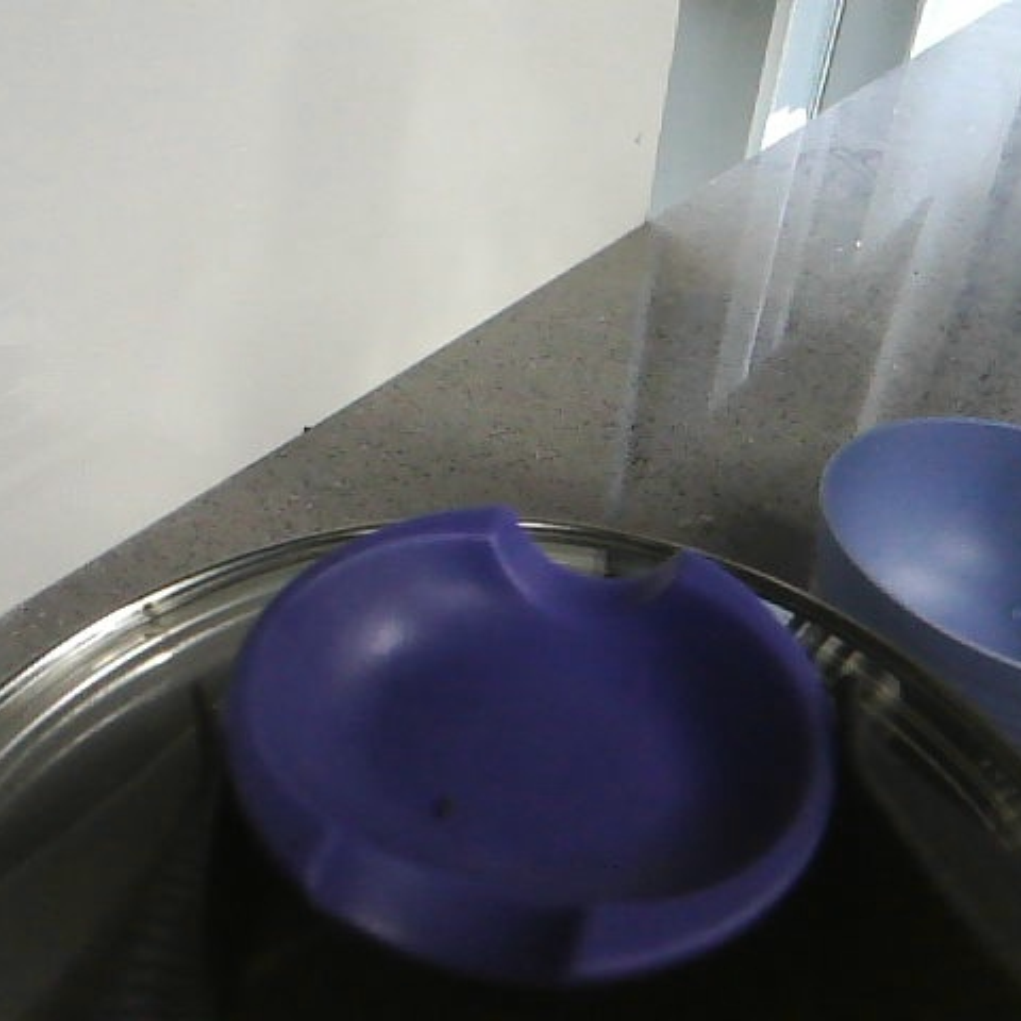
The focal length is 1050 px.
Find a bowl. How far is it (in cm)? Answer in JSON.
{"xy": [543, 775], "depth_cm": 11.3}
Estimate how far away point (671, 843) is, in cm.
10.6
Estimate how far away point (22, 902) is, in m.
0.073
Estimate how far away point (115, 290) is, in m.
0.364
